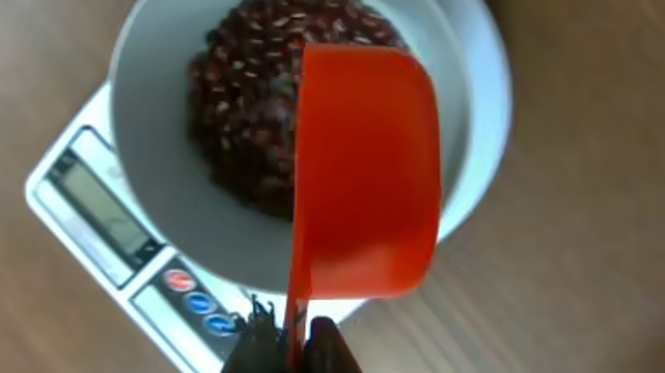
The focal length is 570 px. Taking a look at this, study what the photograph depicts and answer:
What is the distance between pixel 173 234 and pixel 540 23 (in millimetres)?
174

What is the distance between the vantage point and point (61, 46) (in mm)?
275

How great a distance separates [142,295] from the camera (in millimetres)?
282

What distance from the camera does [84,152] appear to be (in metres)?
0.264

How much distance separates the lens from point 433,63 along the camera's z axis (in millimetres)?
190

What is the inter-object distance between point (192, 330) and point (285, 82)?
138 millimetres

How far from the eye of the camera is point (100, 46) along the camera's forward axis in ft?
0.893

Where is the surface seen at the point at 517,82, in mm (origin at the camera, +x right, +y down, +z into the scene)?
(81, -46, 249)

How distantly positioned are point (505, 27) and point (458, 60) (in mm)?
91

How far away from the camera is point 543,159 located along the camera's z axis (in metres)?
0.255

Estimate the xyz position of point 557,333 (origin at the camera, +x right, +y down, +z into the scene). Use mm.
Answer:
(103, 67, 273)

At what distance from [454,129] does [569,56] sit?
3.84 inches

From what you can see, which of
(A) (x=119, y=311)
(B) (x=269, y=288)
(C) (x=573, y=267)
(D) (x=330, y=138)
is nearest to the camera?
(D) (x=330, y=138)

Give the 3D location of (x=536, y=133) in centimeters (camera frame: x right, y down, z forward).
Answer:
(9.0, -2.4, 25.3)

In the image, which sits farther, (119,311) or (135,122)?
(119,311)

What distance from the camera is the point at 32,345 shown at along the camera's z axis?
320 mm

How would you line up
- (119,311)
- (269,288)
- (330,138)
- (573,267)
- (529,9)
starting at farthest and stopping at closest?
(119,311), (573,267), (529,9), (269,288), (330,138)

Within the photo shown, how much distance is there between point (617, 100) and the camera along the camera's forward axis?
246 mm

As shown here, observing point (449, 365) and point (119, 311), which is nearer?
point (449, 365)

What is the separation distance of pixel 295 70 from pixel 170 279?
0.416 feet

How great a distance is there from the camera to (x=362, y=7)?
206mm

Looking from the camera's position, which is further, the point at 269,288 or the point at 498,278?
the point at 498,278

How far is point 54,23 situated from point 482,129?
0.702ft
